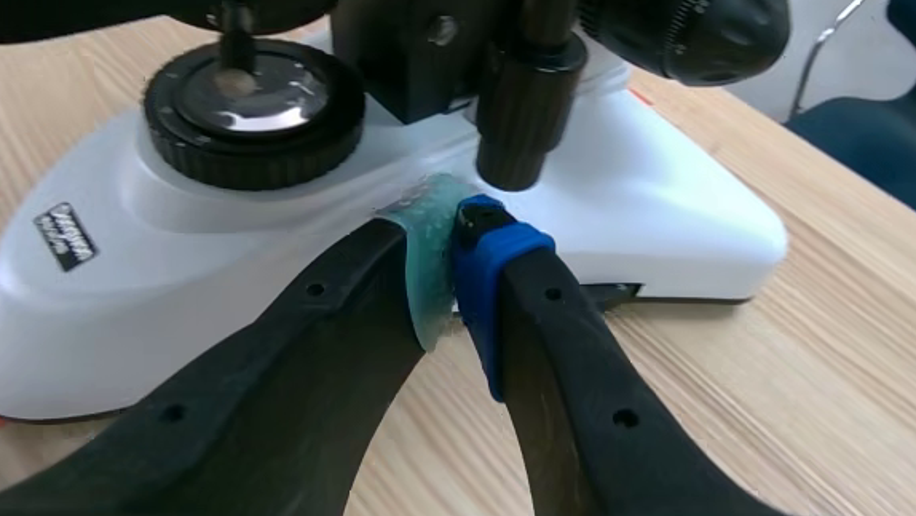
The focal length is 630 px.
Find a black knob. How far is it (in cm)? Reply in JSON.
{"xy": [270, 128], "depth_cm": 17.8}
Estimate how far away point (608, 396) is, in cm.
7.0
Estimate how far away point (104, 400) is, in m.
0.18
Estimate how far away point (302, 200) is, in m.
0.18
